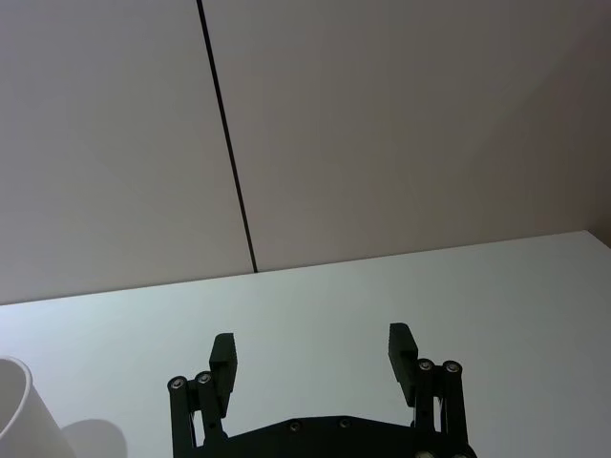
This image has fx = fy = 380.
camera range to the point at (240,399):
13.3 inches.
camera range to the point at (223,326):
16.0 inches.
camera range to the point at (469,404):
12.7 inches.
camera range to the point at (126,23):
12.2 inches.
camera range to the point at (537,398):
12.7 inches.
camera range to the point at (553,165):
16.8 inches.
